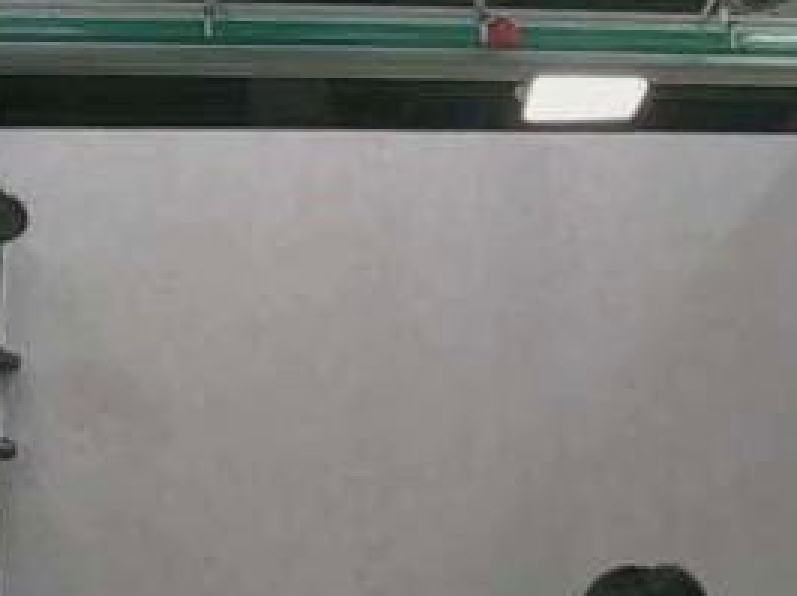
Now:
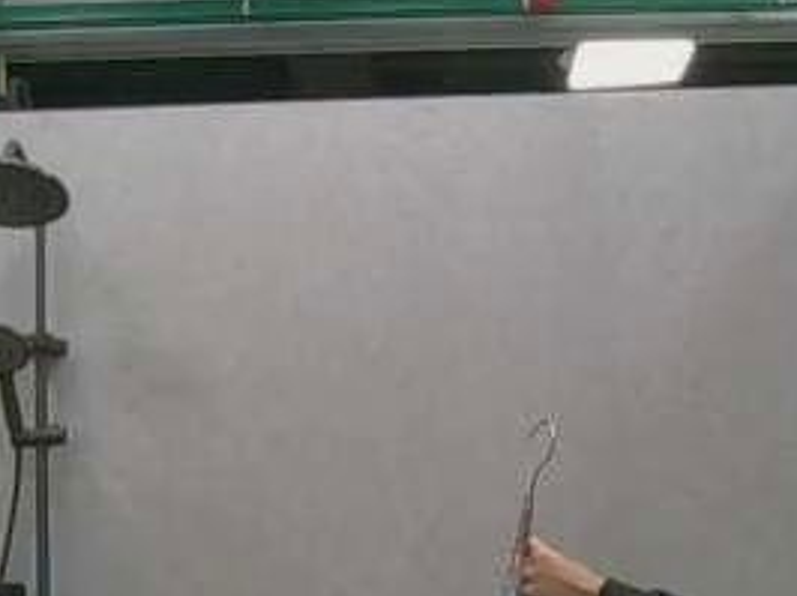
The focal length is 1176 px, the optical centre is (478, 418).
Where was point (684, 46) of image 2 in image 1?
[637, 85]
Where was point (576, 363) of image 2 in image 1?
[521, 395]
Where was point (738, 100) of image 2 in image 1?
[686, 144]
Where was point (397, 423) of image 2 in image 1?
[344, 448]
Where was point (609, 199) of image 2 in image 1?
[558, 236]
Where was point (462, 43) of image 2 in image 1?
[421, 73]
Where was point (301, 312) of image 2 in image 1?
[253, 336]
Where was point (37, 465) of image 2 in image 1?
out of view
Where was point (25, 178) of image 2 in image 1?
out of view
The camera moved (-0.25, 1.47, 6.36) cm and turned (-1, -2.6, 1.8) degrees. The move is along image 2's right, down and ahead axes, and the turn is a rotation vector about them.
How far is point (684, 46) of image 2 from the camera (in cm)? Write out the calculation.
In image 1: (637, 85)
Lens distortion: small
Without the rotation = (637, 85) rotated by (1, 2.6, -1.8) degrees = (682, 55)
Disparity in y = 55 - 46 = 9 px, too small to triangulate
Depth: about 456.7 cm
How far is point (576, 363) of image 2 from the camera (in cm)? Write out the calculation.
In image 1: (521, 395)
Lens distortion: small
Without the rotation = (521, 395) rotated by (1, 2.6, -1.8) degrees = (574, 372)
Disparity in y = 372 - 363 = 9 px, too small to triangulate
Depth: about 248.0 cm
